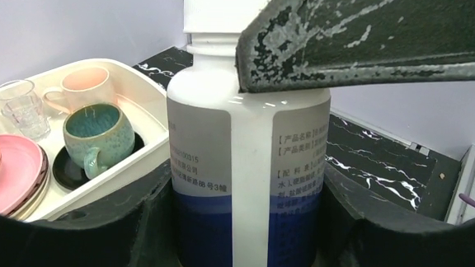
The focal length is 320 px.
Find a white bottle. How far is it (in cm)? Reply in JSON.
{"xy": [248, 151], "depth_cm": 8.1}
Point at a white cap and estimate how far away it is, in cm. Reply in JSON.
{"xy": [223, 7], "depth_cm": 7.9}
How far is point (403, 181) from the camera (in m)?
0.541
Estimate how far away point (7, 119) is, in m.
0.566
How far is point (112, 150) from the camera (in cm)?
50.4
